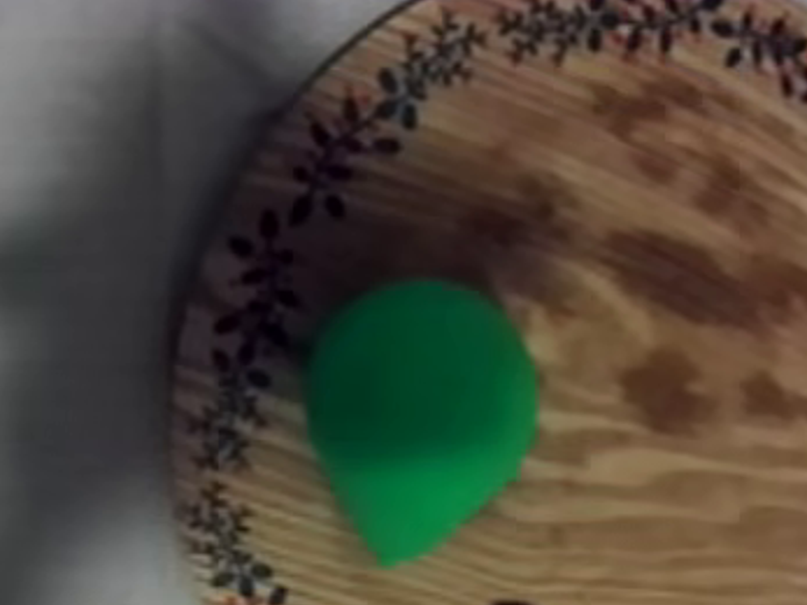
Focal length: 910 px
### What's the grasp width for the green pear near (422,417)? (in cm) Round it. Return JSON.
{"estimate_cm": 6}

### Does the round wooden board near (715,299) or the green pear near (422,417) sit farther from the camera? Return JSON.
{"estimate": "round wooden board"}

